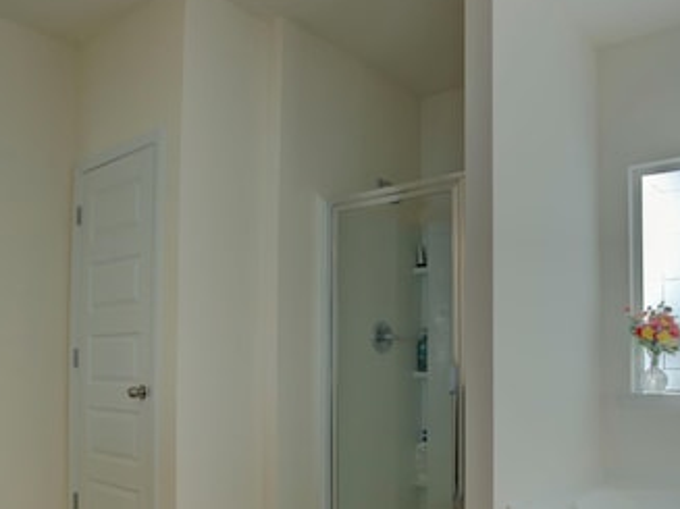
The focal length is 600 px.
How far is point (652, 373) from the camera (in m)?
3.00
